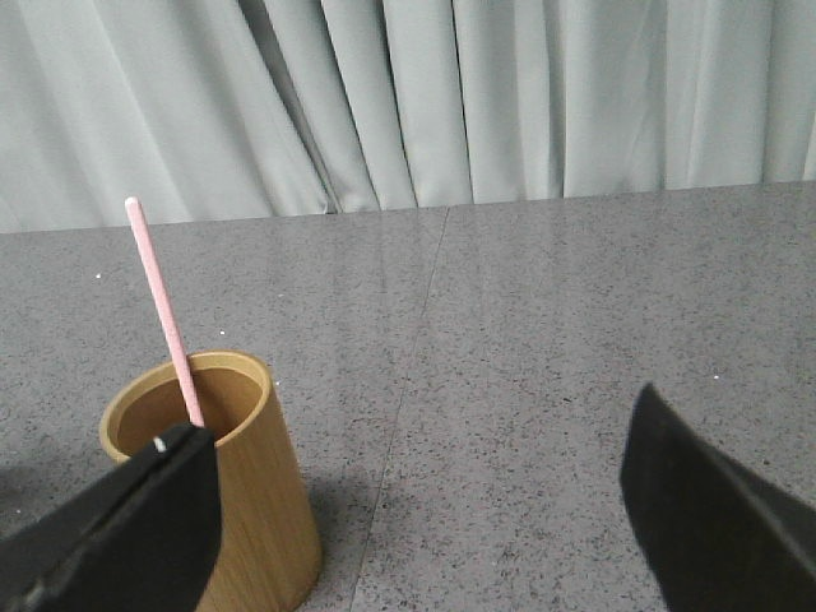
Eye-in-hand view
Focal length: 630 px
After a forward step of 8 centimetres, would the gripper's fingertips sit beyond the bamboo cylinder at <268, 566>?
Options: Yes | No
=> No
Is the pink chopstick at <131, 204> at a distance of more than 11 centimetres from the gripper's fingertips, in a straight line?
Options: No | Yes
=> Yes
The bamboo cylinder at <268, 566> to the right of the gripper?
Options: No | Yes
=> No
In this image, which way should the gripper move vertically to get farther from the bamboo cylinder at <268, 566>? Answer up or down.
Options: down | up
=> up
